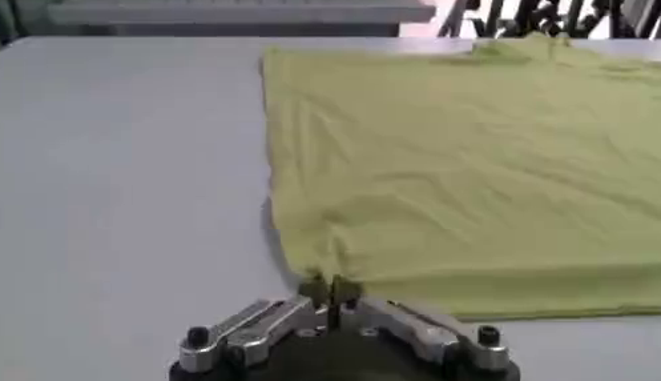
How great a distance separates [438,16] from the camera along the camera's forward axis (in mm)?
1465

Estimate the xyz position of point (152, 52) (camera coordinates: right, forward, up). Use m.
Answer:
(-0.217, 0.516, 0.167)

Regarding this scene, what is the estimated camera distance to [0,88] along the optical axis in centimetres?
40.8

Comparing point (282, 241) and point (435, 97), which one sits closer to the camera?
point (282, 241)

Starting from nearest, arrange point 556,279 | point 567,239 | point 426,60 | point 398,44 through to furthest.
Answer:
point 556,279, point 567,239, point 426,60, point 398,44

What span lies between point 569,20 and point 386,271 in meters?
1.335

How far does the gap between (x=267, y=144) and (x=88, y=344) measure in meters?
0.198

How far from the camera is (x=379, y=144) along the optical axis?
35.5 cm

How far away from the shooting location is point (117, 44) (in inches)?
21.03

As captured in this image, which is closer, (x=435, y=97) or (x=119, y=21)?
(x=435, y=97)

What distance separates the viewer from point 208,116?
15.03 inches

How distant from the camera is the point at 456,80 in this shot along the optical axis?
48.5cm

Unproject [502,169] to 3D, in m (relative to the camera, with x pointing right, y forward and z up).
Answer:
(0.128, 0.337, 0.016)

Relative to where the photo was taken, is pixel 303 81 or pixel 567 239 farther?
pixel 303 81

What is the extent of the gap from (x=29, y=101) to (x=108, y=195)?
0.194 metres

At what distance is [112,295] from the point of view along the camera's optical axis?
211 mm

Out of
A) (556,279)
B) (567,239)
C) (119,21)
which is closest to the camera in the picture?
(556,279)

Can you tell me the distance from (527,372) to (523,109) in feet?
0.984

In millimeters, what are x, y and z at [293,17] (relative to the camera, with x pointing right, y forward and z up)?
(-90, 1026, 408)

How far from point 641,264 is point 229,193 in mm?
247

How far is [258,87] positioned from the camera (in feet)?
1.459

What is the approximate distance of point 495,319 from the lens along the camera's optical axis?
0.722ft

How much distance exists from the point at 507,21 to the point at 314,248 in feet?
3.824
